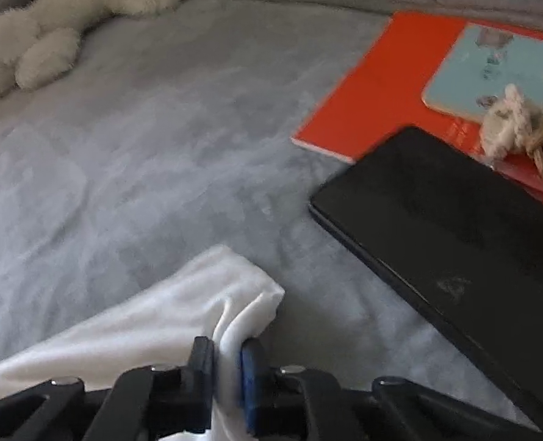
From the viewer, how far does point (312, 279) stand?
0.604 ft

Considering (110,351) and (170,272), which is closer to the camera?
(110,351)

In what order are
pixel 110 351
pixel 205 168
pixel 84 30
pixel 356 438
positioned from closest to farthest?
pixel 356 438 < pixel 110 351 < pixel 205 168 < pixel 84 30

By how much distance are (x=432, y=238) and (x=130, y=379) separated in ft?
0.434

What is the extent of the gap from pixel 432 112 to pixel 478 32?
0.085 meters

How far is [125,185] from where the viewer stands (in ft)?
0.865

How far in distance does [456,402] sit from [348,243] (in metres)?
0.114

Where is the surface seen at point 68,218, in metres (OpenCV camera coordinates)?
(-0.123, -0.002, 0.257)

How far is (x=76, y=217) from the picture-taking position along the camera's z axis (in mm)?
255

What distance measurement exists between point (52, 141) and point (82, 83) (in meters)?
0.102

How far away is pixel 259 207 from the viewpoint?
21.9cm

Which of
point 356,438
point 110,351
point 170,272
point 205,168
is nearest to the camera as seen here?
point 356,438

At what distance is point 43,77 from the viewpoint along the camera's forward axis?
0.445 m

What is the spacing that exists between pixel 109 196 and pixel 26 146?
0.155m

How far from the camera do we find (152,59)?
397mm

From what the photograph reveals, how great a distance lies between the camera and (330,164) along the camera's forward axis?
0.231 metres

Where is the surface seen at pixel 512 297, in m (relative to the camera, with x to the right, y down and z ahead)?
(0.089, 0.027, 0.148)

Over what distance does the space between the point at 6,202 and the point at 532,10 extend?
39.9 cm

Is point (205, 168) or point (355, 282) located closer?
point (355, 282)

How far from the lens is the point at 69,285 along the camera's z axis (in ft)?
0.699

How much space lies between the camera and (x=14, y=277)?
0.756 feet

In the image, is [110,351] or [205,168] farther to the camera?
[205,168]

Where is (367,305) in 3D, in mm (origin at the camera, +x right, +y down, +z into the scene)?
(37, 32, 170)
